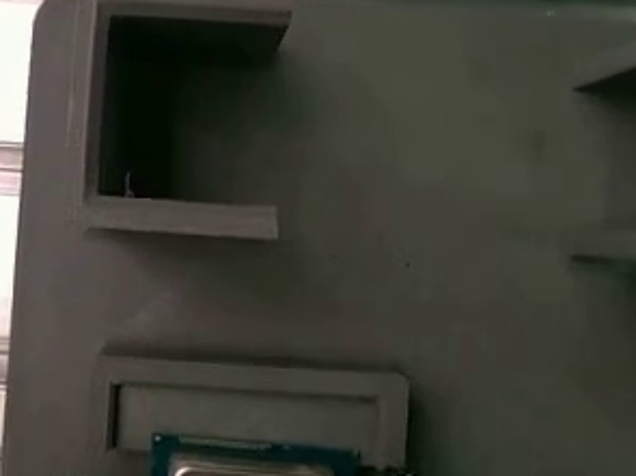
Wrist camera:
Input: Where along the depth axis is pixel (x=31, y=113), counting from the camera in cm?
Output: Approx. 16.4 cm
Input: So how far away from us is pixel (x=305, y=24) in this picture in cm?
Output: Approx. 16.9 cm
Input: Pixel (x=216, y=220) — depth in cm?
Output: Approx. 12.9 cm
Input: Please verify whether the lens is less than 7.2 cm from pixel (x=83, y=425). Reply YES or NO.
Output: NO
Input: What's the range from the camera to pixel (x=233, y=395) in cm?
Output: Approx. 16.0 cm
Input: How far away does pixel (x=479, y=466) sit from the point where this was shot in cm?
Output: Approx. 17.6 cm
